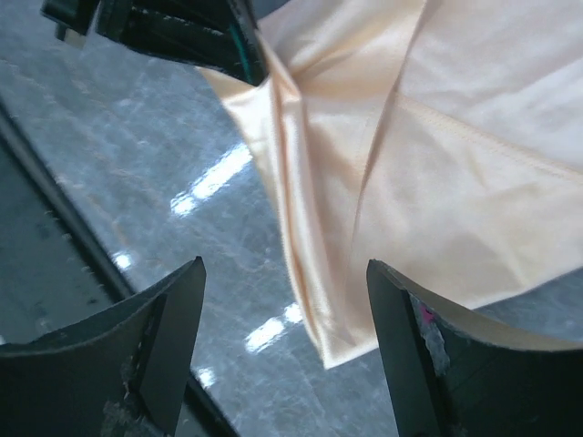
What's the horizontal offset of the cloth at <412, 127> from the tool tip in this view?
[A] right by 78 millimeters
[B] left by 78 millimeters
=> A
How far must the jaws travel forward to reach the level of the cloth at <412, 127>?
[A] 103 millimeters
[B] 55 millimeters
=> A
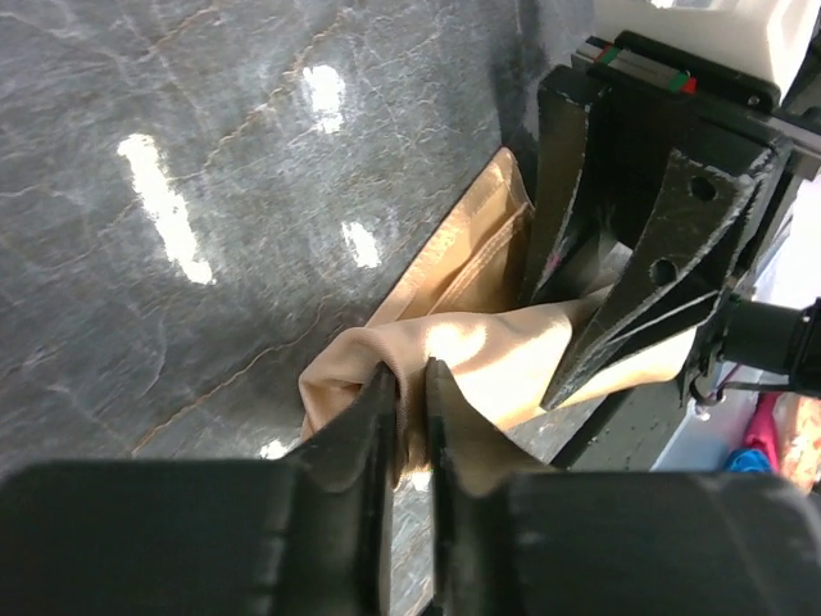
What's the horizontal offset of the cloth at <466, 294> from the tool tip in this view?
[A] right by 21 millimeters
[B] left by 21 millimeters
=> A
How far must the jaws travel forward to reach the level of the cloth at <466, 294>?
[A] 345 millimeters
[B] 48 millimeters
[C] 179 millimeters
[D] 93 millimeters
=> B
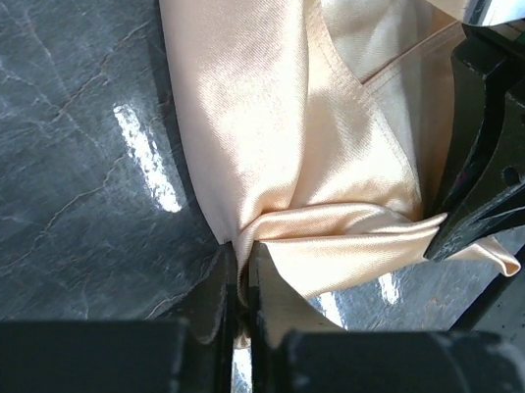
What's the horizontal offset of the cloth at <348, 98> from the tool tip in this view?
[A] left by 45 millimeters
[B] right by 45 millimeters
=> B
How far must the jaws travel forward to reach the level of the cloth at <348, 98>?
[A] 29 millimeters
[B] 61 millimeters
=> B
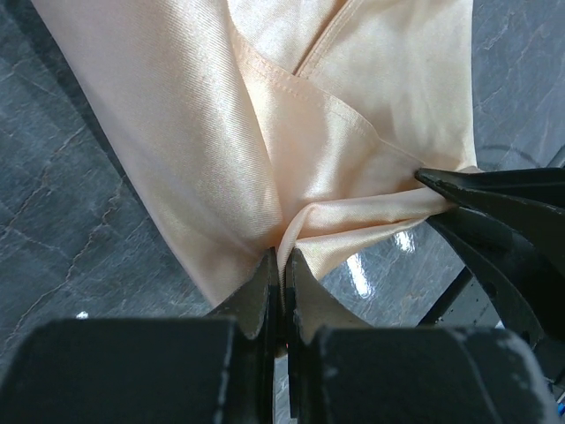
What's the horizontal offset of the cloth at <266, 124> from the tool tip in this view?
=> left by 8 millimeters
How far must the jaws travel forward to reach the level of the cloth at <266, 124>?
[A] 33 millimeters
[B] 13 millimeters
[C] 51 millimeters
[D] 21 millimeters
=> C
